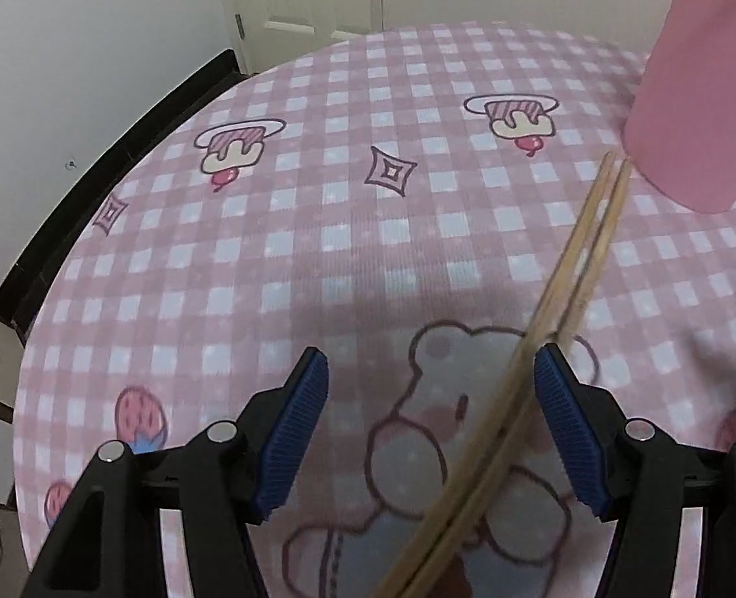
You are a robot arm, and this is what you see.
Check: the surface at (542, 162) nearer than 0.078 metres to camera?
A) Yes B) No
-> B
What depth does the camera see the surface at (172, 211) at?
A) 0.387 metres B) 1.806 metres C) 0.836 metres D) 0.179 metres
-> D
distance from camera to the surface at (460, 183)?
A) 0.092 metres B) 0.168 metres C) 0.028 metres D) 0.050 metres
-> B
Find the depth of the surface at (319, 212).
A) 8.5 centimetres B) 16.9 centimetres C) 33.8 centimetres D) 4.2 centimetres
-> B
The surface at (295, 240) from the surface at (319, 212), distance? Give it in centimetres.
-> 1.7 centimetres
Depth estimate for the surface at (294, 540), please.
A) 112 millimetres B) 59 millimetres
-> A
